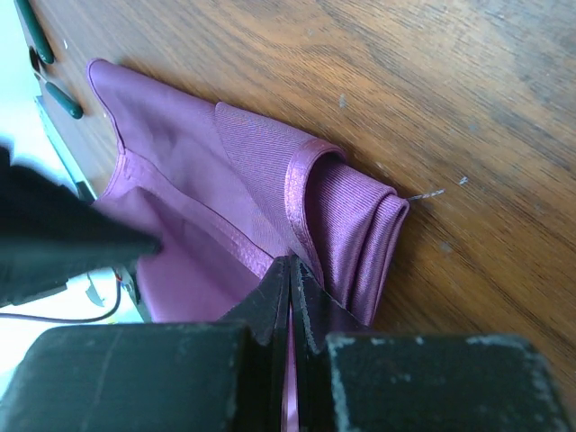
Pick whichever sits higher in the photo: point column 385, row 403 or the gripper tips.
The gripper tips
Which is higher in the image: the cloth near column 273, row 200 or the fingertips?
The cloth near column 273, row 200
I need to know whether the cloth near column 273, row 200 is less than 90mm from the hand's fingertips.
Yep
